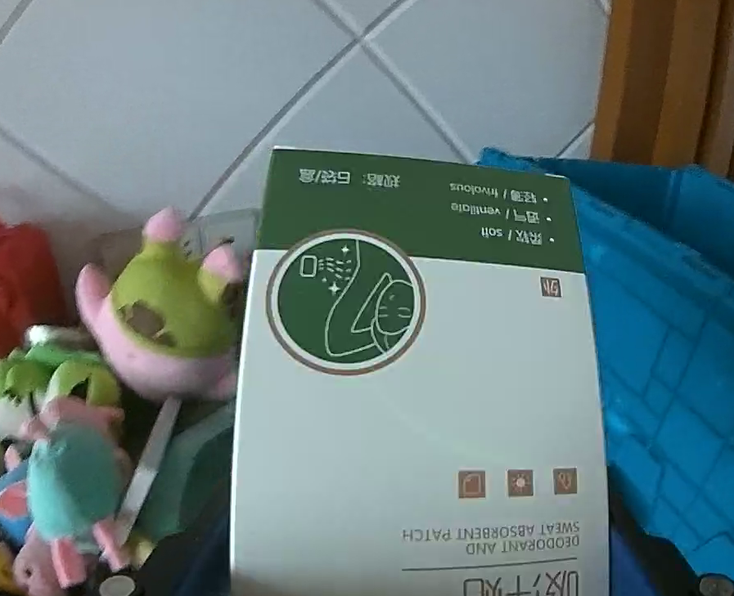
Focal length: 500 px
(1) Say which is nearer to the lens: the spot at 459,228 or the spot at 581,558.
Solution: The spot at 581,558
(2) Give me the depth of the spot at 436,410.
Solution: About 95 millimetres
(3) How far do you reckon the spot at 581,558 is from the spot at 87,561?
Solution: About 380 millimetres
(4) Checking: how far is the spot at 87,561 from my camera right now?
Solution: About 312 millimetres
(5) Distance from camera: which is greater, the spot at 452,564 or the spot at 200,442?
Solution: The spot at 200,442
